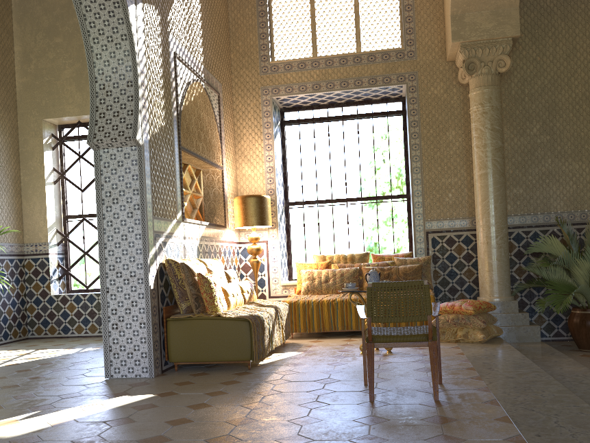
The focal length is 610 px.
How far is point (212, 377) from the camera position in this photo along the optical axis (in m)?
7.81

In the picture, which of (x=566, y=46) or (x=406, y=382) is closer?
(x=406, y=382)

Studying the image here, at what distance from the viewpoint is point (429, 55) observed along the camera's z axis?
12603 millimetres

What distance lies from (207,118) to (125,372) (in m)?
5.13

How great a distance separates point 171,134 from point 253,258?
141 inches

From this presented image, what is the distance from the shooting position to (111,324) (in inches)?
319

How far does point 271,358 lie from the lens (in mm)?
9101

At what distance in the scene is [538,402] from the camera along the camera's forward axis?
18.7 feet

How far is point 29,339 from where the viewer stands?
45.0 ft

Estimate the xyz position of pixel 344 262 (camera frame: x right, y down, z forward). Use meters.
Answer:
(1.00, 0.85, 12.32)

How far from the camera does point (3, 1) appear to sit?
13930 mm

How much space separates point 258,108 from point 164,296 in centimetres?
578

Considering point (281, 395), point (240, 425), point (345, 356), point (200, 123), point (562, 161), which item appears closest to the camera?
point (240, 425)

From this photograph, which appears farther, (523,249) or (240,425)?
(523,249)

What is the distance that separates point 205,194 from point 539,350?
652cm

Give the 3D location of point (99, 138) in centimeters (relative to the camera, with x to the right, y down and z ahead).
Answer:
(-258, -109, 811)

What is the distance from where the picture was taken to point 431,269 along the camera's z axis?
1233 centimetres

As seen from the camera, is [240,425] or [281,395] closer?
[240,425]

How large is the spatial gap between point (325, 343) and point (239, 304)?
1893mm

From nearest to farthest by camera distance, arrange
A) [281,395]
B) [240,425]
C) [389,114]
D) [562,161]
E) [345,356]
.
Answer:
1. [240,425]
2. [281,395]
3. [345,356]
4. [562,161]
5. [389,114]

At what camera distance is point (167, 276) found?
877 centimetres

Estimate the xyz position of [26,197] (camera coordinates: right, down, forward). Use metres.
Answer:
(-6.13, -0.55, 13.90)

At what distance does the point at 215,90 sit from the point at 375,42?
3.66 meters
